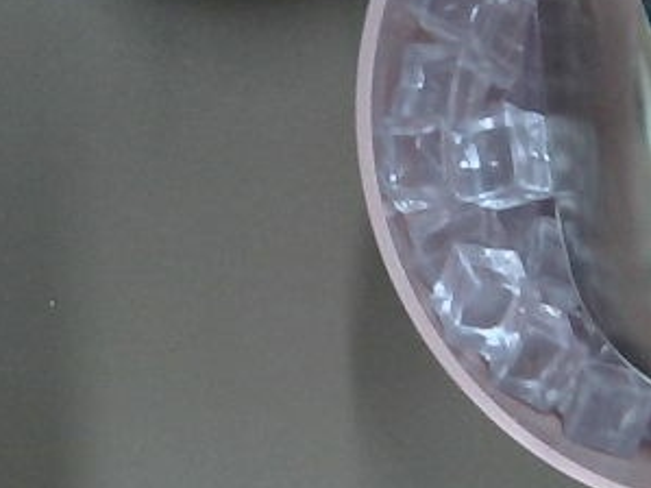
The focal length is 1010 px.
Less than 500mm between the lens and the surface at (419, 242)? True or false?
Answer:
true
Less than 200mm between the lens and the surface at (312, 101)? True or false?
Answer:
false
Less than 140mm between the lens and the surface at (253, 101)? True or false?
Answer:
false
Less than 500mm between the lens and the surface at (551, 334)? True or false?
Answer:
true
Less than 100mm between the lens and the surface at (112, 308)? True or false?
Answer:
false
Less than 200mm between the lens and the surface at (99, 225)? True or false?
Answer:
false
